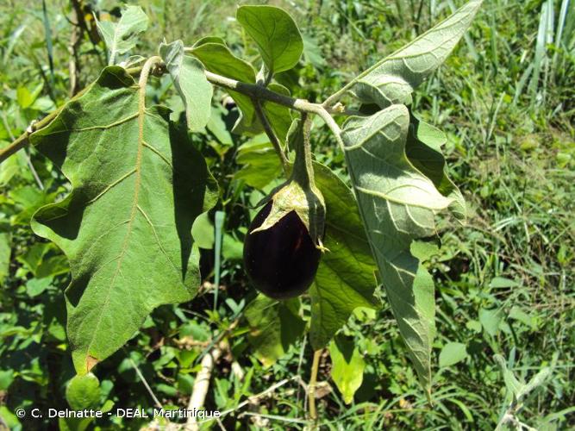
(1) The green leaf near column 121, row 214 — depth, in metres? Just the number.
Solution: 0.602
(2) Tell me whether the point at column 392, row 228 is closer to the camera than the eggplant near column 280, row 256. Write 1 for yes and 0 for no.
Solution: 1
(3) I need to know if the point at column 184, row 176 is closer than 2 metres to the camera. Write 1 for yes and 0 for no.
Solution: 1
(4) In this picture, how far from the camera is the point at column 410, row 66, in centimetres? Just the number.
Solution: 56.4
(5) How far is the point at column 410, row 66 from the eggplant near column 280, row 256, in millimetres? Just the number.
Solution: 141
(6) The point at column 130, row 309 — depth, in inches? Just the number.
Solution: 23.5
